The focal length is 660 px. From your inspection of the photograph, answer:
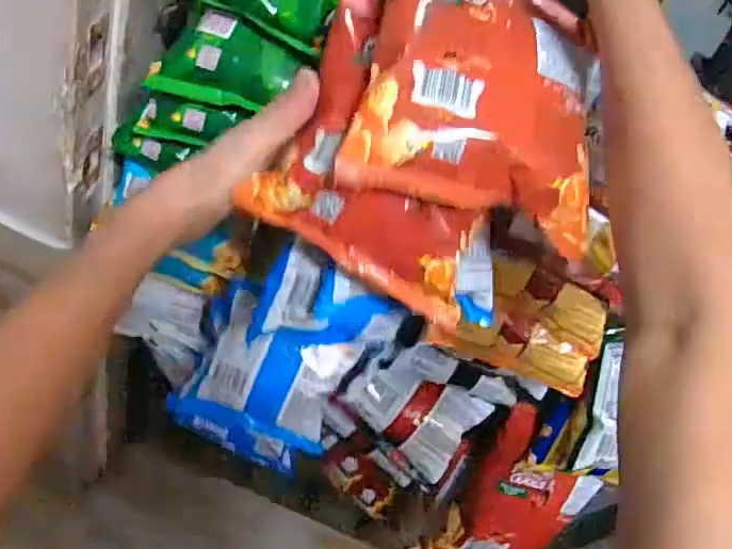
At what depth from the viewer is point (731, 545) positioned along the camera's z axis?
210 millimetres

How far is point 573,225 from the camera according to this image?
33.8 centimetres

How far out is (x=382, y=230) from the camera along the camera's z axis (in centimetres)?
35.3

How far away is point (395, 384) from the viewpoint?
64.1 centimetres

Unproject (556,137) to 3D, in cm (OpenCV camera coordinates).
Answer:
(10.2, -7.4, 33.2)

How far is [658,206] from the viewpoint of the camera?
287 mm

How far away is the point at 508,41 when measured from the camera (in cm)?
33.9

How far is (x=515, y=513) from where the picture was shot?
675mm

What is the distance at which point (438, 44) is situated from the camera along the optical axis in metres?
0.33

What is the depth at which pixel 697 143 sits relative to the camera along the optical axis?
28.5 centimetres
